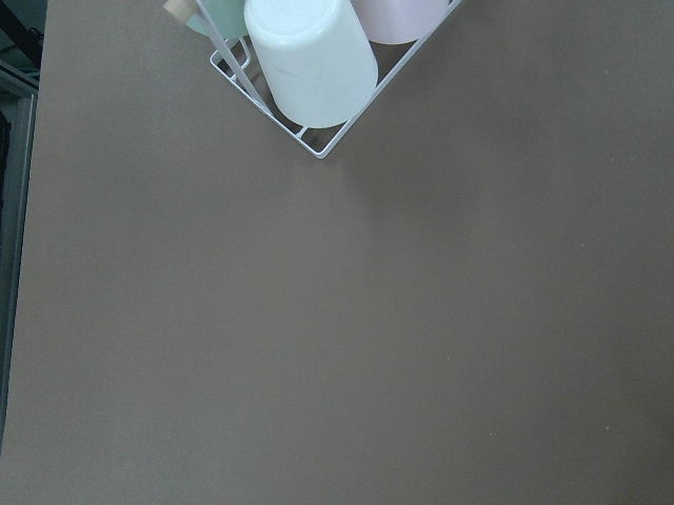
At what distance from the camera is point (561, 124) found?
0.402 m

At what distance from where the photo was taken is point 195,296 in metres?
0.423

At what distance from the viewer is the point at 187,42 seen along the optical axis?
0.438m

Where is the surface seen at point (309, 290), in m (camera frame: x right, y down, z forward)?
(-0.024, 0.030, 0.414)

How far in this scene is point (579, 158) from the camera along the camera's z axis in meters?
0.399

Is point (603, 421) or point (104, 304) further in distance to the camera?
point (104, 304)

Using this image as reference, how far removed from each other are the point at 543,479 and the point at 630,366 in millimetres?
112

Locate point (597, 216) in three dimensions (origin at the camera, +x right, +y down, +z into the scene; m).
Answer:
(0.210, -0.032, 0.395)

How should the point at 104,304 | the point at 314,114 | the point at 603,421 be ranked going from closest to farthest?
the point at 314,114
the point at 603,421
the point at 104,304

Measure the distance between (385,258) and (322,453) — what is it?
0.170 meters

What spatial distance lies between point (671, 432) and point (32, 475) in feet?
1.752

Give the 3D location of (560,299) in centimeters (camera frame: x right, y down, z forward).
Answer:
(17.9, 3.5, 39.4)

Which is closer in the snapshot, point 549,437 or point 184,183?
point 549,437

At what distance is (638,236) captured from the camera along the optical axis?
39.1 cm

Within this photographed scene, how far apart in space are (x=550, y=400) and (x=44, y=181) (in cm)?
47.5

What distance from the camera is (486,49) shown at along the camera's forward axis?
0.412 m

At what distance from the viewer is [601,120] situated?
0.399m

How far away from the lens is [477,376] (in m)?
0.396

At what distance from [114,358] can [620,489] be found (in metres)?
0.429

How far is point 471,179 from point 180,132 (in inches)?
10.06

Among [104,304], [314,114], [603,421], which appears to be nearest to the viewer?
[314,114]

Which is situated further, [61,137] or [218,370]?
[61,137]

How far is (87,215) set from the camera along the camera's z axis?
0.437 metres
